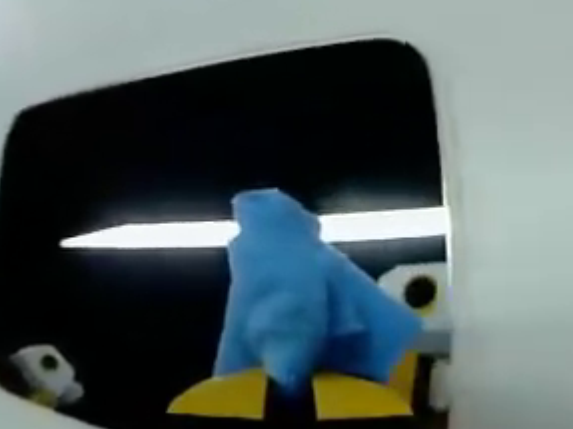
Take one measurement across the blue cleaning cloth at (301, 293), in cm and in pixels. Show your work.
True size ≈ 4.9 cm
Edge pixels: (231, 286), (406, 305)
Apparent size = √((406 − 231)² + (305 − 286)²) = 176 px
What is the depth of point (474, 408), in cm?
11.0
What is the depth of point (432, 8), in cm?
15.0
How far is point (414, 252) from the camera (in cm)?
12.7
